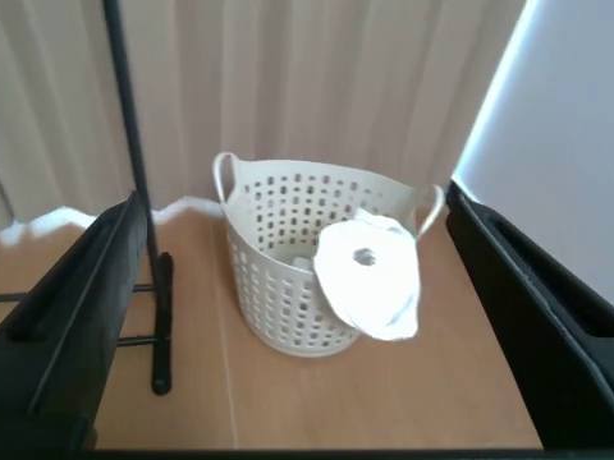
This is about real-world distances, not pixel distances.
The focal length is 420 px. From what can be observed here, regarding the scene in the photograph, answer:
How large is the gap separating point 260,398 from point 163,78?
844 millimetres

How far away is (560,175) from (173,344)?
105.2 cm

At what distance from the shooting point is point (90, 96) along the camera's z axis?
3.451ft

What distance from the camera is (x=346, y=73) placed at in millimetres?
1194

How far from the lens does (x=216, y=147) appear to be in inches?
48.77

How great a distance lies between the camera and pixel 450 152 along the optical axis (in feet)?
4.814

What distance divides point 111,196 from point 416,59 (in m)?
0.998

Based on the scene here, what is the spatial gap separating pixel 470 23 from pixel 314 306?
91.2cm

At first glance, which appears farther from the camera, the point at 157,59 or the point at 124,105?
the point at 157,59

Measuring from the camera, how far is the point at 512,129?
125.1cm

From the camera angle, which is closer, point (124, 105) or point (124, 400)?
point (124, 105)

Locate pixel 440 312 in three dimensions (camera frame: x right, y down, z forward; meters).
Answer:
(0.359, 0.225, 1.164)

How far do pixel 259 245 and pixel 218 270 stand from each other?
5.81 inches

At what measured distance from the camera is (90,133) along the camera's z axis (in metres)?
1.103

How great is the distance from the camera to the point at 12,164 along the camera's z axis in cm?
105.3

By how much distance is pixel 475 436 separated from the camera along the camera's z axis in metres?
0.905

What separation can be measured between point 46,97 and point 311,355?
3.041 feet

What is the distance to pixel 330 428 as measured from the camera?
2.852 ft

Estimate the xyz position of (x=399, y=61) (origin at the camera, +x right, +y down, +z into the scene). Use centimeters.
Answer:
(26.0, -48.0, 120.8)

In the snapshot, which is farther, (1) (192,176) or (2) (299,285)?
(1) (192,176)

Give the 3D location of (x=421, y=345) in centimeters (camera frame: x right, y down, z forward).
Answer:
(28.2, 29.0, 106.5)

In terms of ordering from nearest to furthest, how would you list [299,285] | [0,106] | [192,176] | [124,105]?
[124,105] → [299,285] → [0,106] → [192,176]

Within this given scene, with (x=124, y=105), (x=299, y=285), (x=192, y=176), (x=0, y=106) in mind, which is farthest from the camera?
(x=192, y=176)
